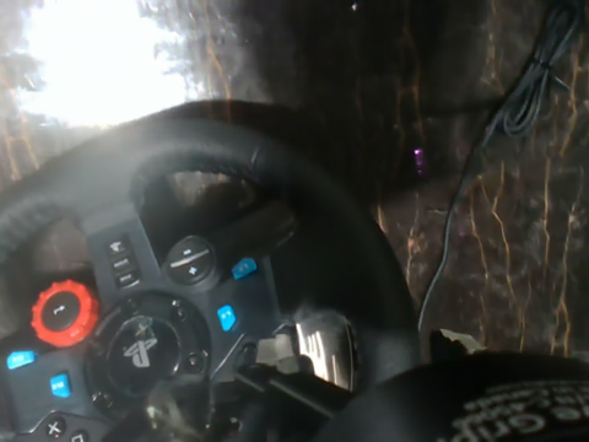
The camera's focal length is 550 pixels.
Operator: Distance between the surface at [495, 194] and the surface at [345, 149] please
Robot: approx. 14.0 cm
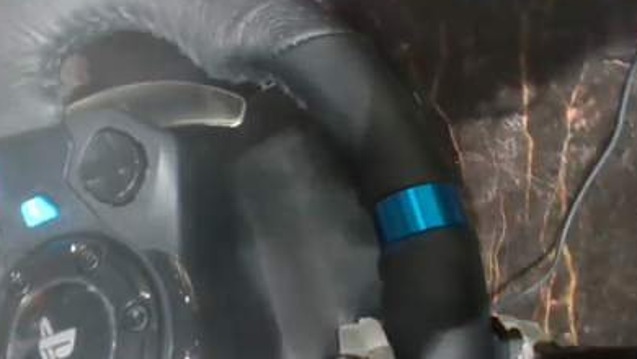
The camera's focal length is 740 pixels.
Operator: Distance between the surface at [577, 340] and the surface at [508, 17] please
Robot: approx. 22.5 cm
